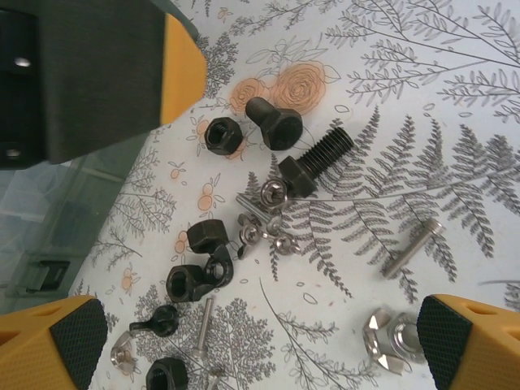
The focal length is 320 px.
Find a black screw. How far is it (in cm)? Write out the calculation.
Pixel: (301, 172)
Edges: (287, 183), (351, 139)
Size in the image = √((351 − 287)² + (183 − 139)²) = 78 px
Real size ≈ 4.1 cm
Distance from the camera = focal length × real size ÷ size in the image = 320 × 4.1 ÷ 78 = 16.8 cm
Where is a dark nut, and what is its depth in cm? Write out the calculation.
Pixel: (223, 136)
Edges: (205, 136), (242, 136)
Size in the image = 242 − 205 = 37 px
Real size ≈ 2.6 cm
Distance from the camera = focal length × real size ÷ size in the image = 320 × 2.6 ÷ 37 = 22.5 cm
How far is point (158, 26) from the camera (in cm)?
10.1
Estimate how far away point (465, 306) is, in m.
0.081
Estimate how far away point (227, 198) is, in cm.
21.7
